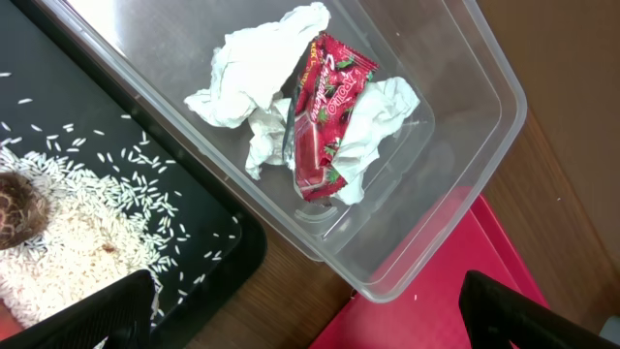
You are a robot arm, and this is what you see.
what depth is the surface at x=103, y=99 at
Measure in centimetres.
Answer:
21.3 centimetres.
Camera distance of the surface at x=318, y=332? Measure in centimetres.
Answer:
29.6 centimetres.
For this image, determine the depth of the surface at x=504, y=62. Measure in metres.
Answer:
0.219 metres.
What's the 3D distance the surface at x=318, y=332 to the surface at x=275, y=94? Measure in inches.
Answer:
8.7 inches.
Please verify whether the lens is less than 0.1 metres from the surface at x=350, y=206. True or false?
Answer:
False.
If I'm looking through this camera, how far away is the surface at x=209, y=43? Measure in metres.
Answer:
0.240 metres.
